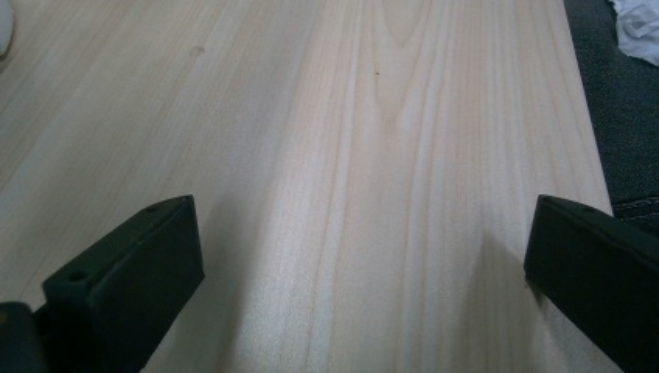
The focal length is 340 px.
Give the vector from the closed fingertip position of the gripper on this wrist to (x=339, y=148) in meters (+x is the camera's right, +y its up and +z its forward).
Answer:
(-0.006, 0.021, 0.003)

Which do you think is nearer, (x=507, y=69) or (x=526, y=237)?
(x=526, y=237)

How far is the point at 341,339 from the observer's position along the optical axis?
8.9 centimetres

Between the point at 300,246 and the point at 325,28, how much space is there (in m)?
0.096

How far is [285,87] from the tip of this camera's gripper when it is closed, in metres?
0.054

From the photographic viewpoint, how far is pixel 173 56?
0.441 ft

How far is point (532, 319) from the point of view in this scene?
0.302 ft

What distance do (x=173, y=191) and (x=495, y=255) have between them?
10.1 cm

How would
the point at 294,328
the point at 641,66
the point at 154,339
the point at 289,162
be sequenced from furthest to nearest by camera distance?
the point at 641,66
the point at 289,162
the point at 294,328
the point at 154,339

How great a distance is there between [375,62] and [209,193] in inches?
3.20

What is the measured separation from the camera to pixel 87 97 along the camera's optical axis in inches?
4.90

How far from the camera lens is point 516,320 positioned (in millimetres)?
92

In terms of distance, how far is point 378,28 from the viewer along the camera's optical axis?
144 millimetres

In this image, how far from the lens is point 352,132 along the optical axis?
0.391ft

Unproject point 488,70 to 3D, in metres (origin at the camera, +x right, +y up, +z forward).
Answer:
(0.063, 0.046, 0.134)

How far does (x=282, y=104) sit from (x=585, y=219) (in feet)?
0.318

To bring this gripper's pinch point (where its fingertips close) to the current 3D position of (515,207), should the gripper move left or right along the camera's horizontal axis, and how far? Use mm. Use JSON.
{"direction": "right", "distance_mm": 50}

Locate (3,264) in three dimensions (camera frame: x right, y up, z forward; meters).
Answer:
(-0.093, -0.022, 0.096)

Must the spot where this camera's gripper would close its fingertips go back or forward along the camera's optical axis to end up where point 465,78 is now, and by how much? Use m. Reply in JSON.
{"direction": "forward", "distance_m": 0.019}

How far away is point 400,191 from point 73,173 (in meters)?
0.107

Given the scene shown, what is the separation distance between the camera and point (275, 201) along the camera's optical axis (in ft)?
0.350

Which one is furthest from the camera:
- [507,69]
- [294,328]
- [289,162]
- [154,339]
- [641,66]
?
[641,66]

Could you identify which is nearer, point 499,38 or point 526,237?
point 526,237

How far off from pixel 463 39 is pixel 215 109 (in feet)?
0.348

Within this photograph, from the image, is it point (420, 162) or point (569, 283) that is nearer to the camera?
point (569, 283)

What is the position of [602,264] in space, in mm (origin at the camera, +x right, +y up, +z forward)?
(51, -15, 63)

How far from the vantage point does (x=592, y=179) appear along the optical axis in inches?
4.42
